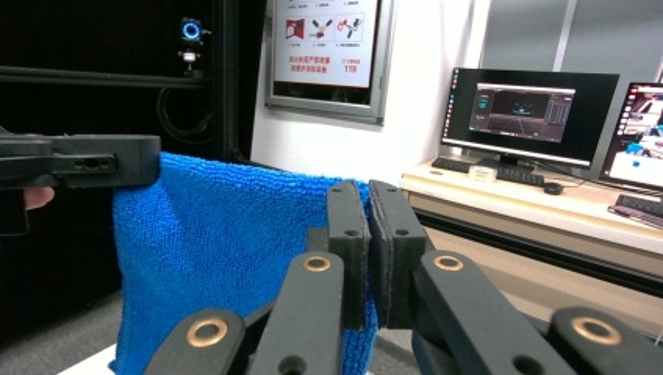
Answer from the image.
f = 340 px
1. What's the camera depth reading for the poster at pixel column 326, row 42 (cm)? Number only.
141
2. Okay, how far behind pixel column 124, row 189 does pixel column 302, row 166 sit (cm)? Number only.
145
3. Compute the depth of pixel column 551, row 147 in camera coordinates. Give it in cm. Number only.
141
